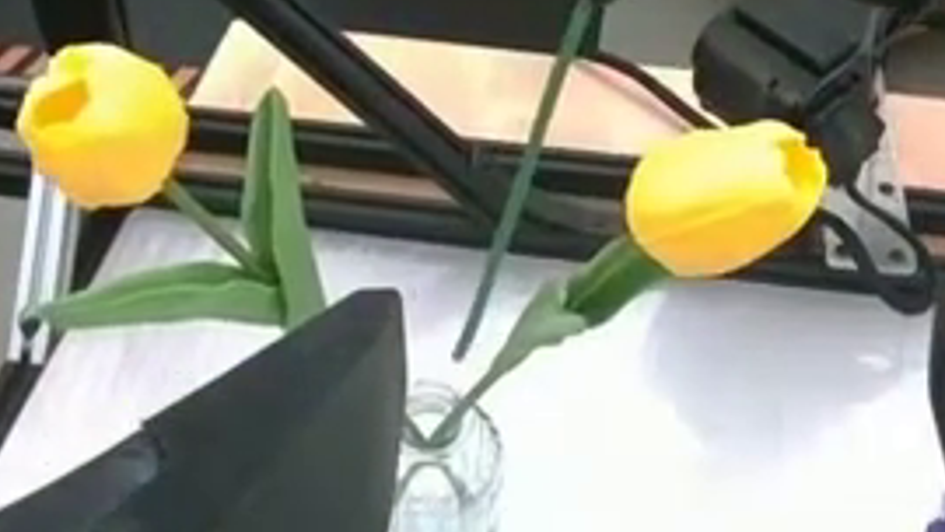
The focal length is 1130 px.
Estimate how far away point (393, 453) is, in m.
0.10
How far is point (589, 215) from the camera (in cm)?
63.5
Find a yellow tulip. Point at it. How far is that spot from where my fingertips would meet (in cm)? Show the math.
Where the fingertips would meet: at (679, 331), depth ≈ 10.9 cm
Yellow tulip: at (99, 110), depth ≈ 23.8 cm
Ahead = object depth − fingertip depth = 23.8 − 10.9 = 12.9 cm
Right of the fingertips ≈ -11.0 cm
Down from the fingertips ≈ -2.5 cm
Straight-line distance = √(ahead² + right² + down²) = √(12.9² + (-11.0)² + (-2.5)²) = 17.1 cm
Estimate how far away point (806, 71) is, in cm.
53.1
